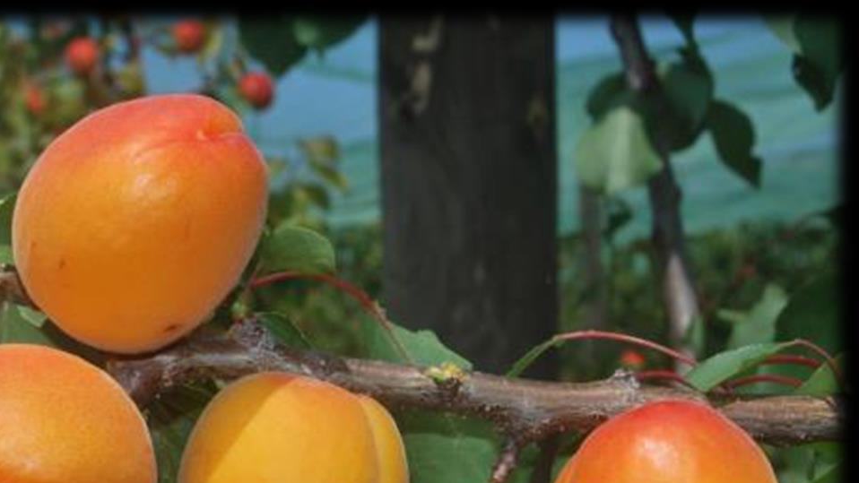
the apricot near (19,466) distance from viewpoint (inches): 18.3
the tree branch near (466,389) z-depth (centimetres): 51.1
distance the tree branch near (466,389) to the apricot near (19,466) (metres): 0.105
